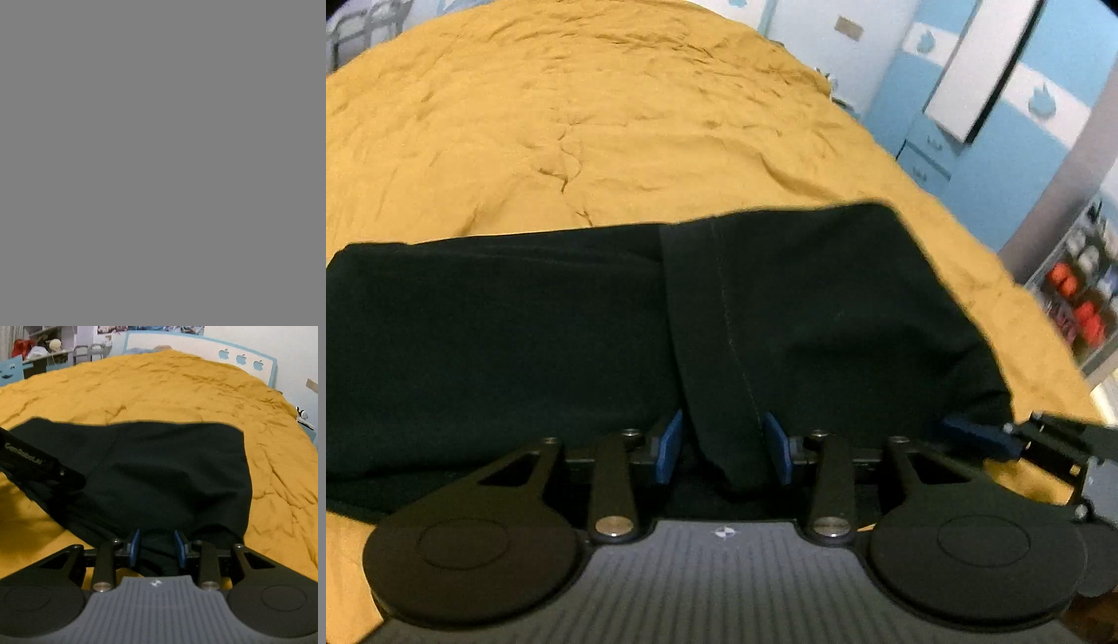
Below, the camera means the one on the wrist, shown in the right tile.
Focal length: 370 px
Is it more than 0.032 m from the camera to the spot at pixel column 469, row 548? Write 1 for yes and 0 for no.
1
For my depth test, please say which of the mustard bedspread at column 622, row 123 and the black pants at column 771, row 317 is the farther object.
The mustard bedspread.
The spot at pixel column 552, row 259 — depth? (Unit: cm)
Approx. 17.4 cm.
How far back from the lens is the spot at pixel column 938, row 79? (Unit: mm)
Approx. 1262 mm.
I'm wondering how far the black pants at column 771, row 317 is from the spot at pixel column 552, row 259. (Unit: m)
Approx. 0.116 m.
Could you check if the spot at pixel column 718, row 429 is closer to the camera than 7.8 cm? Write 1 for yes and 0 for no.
0
